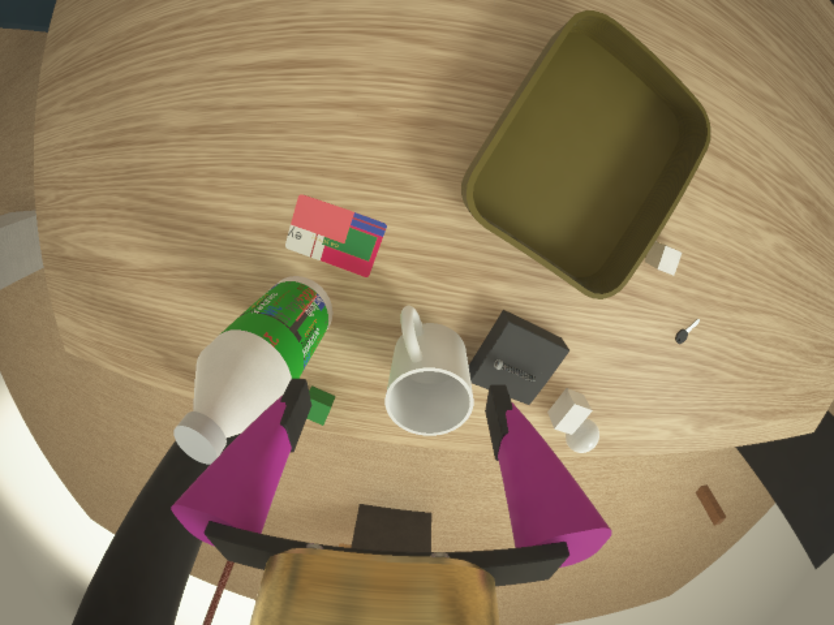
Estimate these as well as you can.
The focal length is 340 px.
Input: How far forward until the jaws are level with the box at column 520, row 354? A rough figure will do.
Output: 13 centimetres
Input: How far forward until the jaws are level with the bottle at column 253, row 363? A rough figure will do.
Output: 3 centimetres
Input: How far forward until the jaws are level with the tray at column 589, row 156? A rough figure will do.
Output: 16 centimetres
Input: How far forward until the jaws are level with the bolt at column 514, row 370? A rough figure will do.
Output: 13 centimetres
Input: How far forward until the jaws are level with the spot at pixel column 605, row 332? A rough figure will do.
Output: 16 centimetres
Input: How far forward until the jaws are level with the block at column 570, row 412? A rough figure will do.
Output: 13 centimetres
